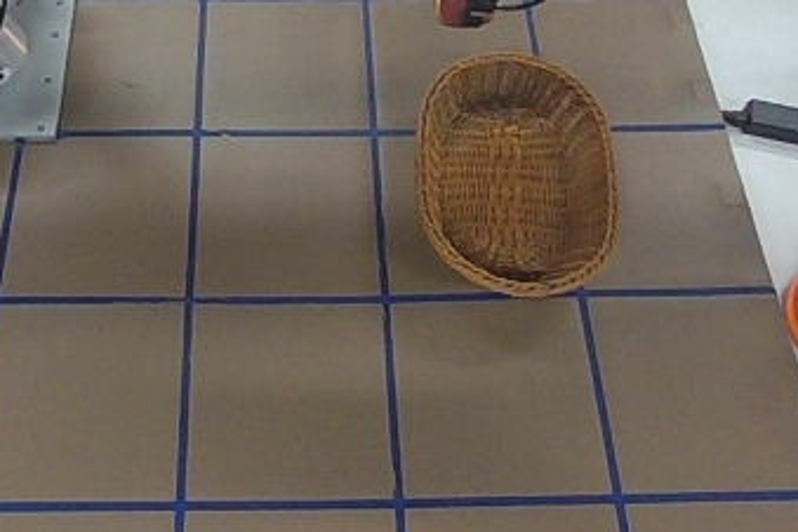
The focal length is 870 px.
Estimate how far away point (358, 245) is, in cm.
109.9
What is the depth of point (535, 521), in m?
0.935
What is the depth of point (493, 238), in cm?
108.8
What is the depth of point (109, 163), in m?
1.163
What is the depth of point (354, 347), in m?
1.032
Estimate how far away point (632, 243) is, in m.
1.093
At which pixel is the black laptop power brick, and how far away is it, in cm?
(796, 125), 124.8 cm
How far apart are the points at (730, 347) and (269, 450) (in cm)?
55.8
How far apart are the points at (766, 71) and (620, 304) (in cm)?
52.5
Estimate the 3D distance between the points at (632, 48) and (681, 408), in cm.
52.1
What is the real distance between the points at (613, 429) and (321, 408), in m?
0.330
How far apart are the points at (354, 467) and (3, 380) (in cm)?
41.8
